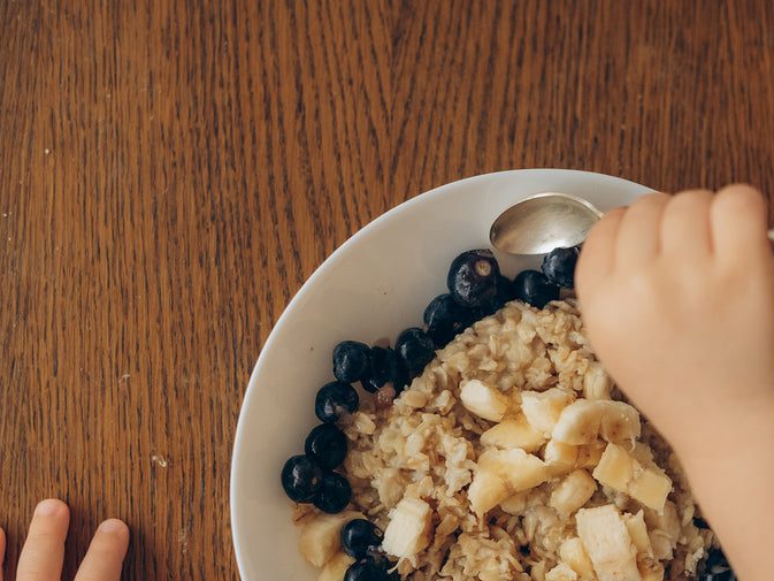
Q1. What's your best estimate of how long the chopped banana piece at x=597, y=422 is?
A1. 1 inch.

Q2. Give me the range from the camera to the metal spoon.
A. 37 inches
B. 13 inches
C. 8 inches
D. 22 inches
A2. B. 13 inches

